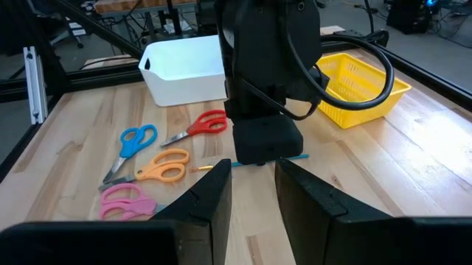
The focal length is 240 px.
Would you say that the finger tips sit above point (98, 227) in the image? Yes
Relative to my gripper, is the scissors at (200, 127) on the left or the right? Left
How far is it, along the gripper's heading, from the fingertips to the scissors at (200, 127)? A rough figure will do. ~28 centimetres
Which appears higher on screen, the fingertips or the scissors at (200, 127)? The scissors at (200, 127)
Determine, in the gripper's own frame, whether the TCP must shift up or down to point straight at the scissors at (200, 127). Down
